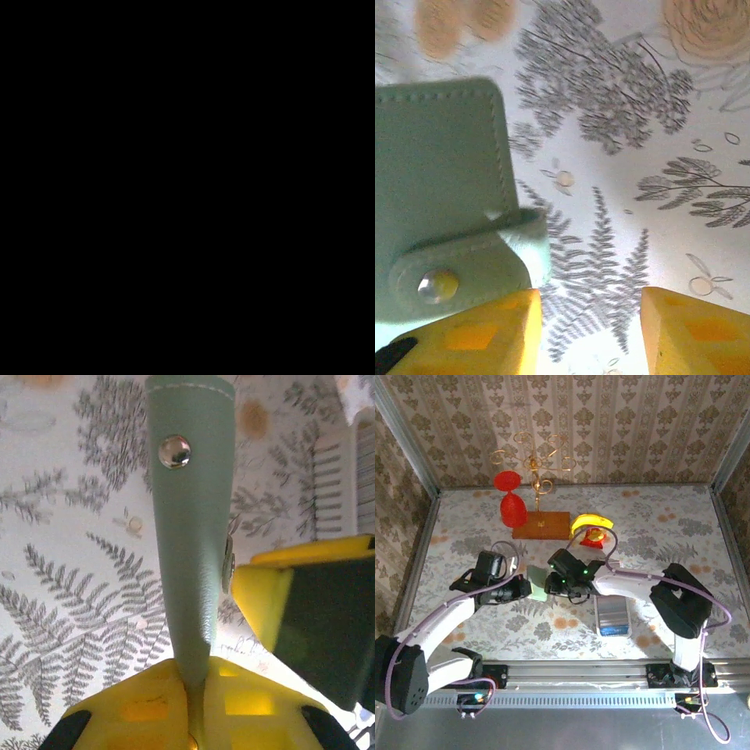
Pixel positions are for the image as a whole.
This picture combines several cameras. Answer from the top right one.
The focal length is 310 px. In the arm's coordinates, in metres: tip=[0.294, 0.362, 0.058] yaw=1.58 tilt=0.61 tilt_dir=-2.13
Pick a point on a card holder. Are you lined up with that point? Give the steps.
Card holder: pixel (413, 180)
Spot straight below the gripper: (640, 259)
Gap right in the image ≈ -0.036 m
Gap up in the image ≈ 0.039 m
Image right, in the arm's axes = (cos(yaw), sin(yaw)) = (cos(1.58), sin(1.58)) = (-0.009, 1.000)
Image up, in the arm's axes = (-sin(yaw), cos(yaw)) = (-1.000, -0.009)
Move = gap right * image right + gap up * image up = -0.036 * (-0.009, 1.000) + 0.039 * (-1.000, -0.009) = (-0.039, -0.036) m
New position = tip + move = (0.294, 0.362) + (-0.039, -0.036) = (0.255, 0.326) m
Length of the move = sqrt((-0.039)^2 + (-0.036)^2) = 0.053 m
Lined up (within 0.02 m)? 0.053 >= 0.02, so no
